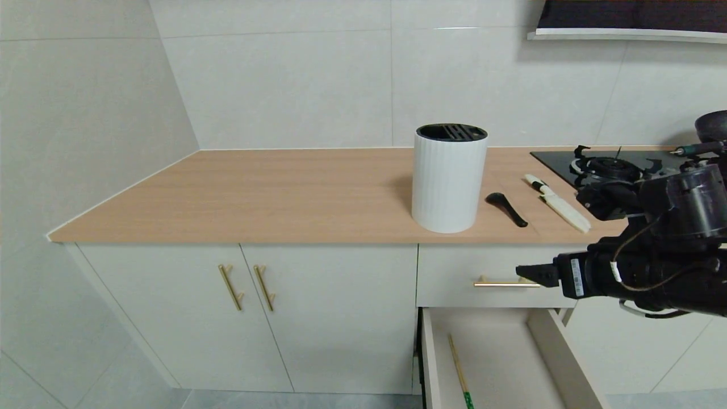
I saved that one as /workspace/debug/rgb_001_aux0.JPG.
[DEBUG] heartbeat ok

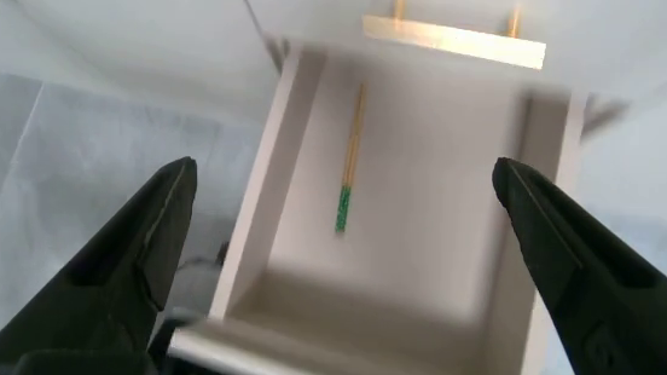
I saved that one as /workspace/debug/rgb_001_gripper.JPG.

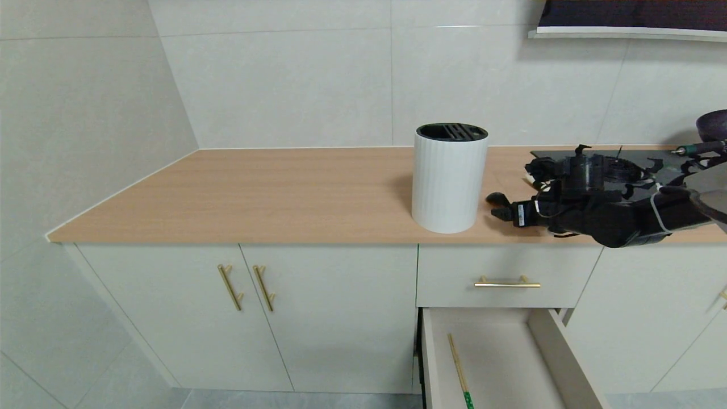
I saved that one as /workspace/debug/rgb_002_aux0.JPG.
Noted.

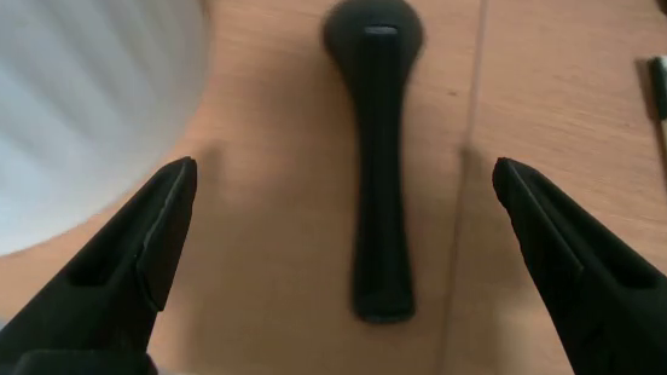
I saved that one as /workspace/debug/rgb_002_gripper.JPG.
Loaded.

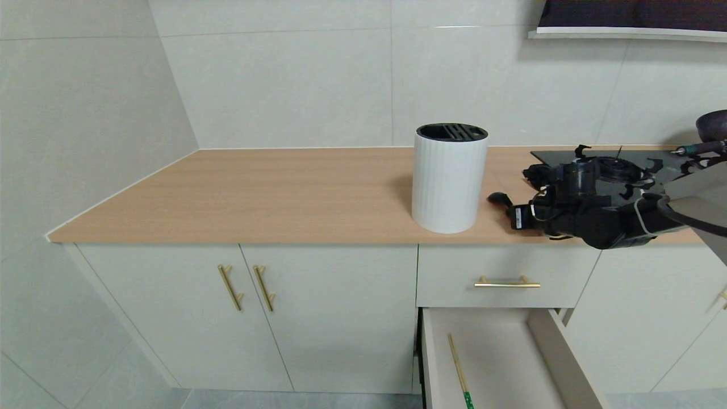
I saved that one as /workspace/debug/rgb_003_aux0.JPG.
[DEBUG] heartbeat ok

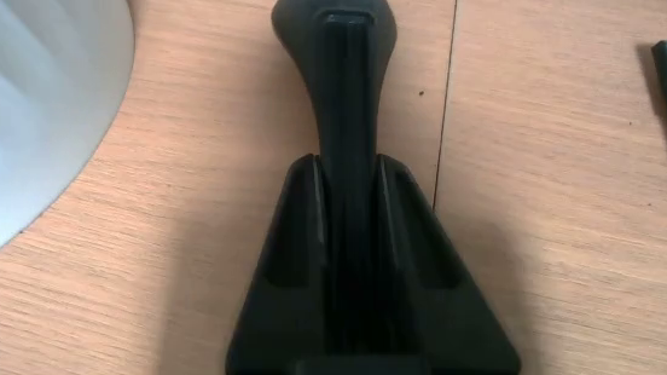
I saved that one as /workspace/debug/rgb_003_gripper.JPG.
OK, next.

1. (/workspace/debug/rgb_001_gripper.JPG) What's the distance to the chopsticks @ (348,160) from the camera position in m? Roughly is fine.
0.61
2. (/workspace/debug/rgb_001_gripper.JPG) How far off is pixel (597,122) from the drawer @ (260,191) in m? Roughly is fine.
0.39
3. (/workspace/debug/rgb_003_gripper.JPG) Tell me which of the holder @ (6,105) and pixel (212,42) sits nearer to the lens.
holder @ (6,105)
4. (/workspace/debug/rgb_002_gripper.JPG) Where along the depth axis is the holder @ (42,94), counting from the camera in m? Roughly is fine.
0.12
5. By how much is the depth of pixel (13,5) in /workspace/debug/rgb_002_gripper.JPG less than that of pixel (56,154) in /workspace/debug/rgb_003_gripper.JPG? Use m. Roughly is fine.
0.04
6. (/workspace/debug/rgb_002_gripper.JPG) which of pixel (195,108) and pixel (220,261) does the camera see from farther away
pixel (195,108)
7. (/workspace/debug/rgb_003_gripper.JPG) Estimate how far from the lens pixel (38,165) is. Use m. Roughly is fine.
0.13
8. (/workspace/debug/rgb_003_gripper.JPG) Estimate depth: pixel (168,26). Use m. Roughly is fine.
0.16
